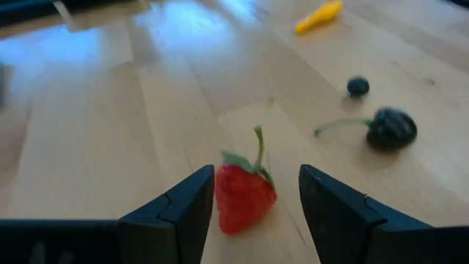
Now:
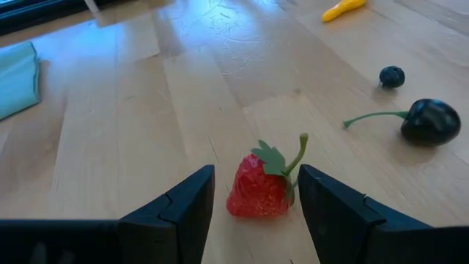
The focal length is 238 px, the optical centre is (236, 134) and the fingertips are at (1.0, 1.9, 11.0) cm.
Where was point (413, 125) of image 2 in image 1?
[377, 133]
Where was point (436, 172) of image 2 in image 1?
[398, 175]
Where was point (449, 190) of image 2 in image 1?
[410, 192]
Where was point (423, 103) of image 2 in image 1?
[385, 111]
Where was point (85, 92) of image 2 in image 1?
[52, 98]
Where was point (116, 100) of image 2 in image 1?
[86, 108]
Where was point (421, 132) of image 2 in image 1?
[383, 139]
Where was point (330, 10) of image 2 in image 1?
[302, 24]
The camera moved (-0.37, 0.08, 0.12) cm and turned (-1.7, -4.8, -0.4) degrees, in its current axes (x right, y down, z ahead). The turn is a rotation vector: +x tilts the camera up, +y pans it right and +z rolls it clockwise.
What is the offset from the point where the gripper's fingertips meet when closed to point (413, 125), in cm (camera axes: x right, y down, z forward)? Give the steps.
In image 1: (377, 133)
Lens distortion: small
Without the rotation = (377, 133) rotated by (1.7, 4.8, 0.4) degrees = (406, 127)
Shift in x = 406 − 413 = -7 px, too small to triangulate
Depth by eye ≈ 13.2 cm
Right of the camera ≈ 10.0 cm
Down from the camera ≈ -0.5 cm
From the fingertips = (right, down, depth) − fingertips = (10.0, -0.5, 13.2) − (1.0, 1.9, 11.0) = (9.0, -2.4, 2.2) cm
Would closing now pinch that exact spot? no
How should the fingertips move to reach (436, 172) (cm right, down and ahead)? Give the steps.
In image 1: (398, 175)
Lens distortion: small
Without the rotation = (398, 175) rotated by (1.7, 4.8, 0.4) degrees = (428, 171)
Shift in x = 428 − 436 = -8 px, too small to triangulate
Depth by eye ≈ 12.5 cm
Right of the camera = (x − centre x) × depth / focal length = (436 − 236) × 12.5 / 238 = 10.5 cm
Down from the camera = (y − centre y) × depth / focal length = (172 − 134) × 12.5 / 238 = 2.0 cm
From the fingertips = (right, down, depth) − fingertips = (10.5, 2.0, 12.5) − (1.0, 1.9, 11.0) = (9.5, 0.1, 1.5) cm
Would closing now pinch that exact spot? no
